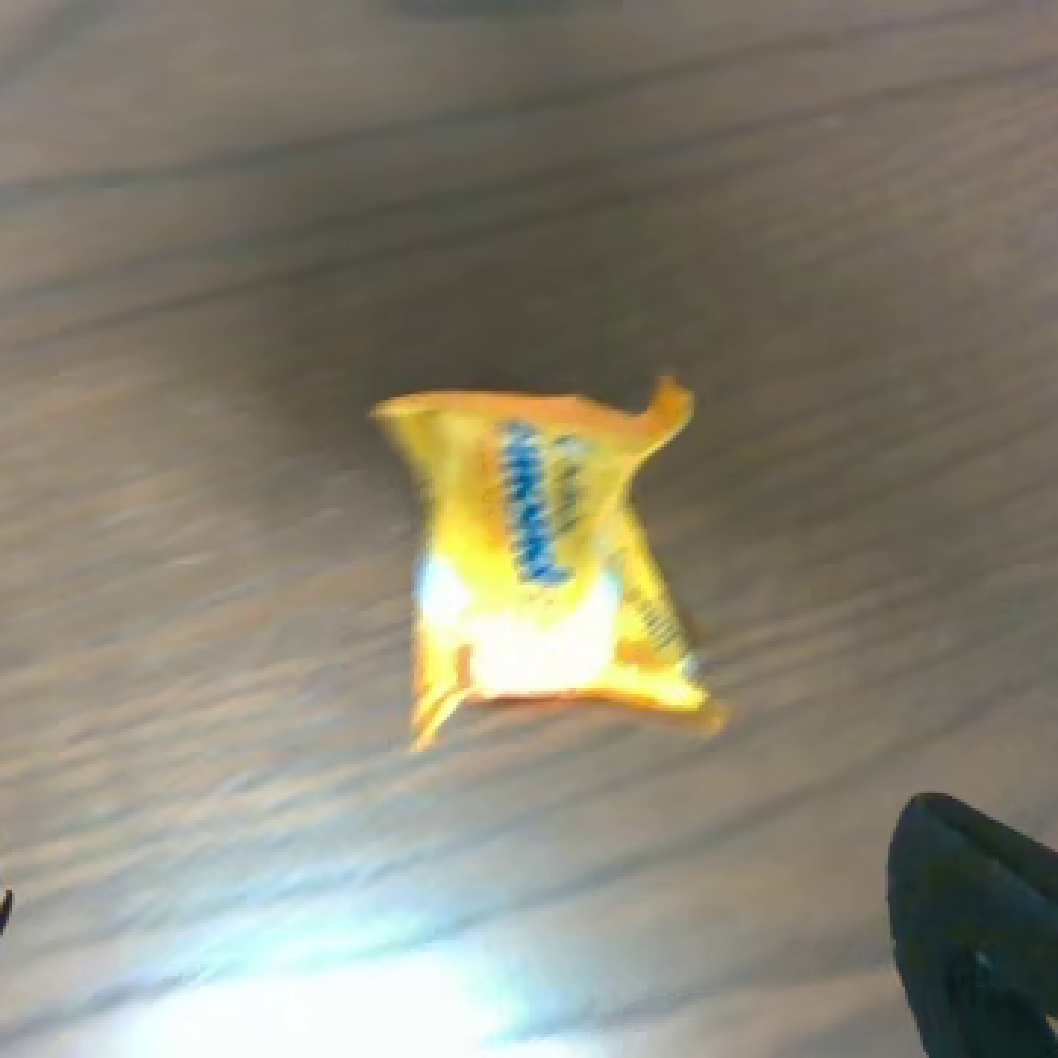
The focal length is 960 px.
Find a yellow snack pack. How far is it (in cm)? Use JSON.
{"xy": [542, 598], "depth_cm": 18.0}
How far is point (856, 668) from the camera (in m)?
0.209
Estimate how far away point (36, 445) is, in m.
0.216
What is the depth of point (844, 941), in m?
0.204
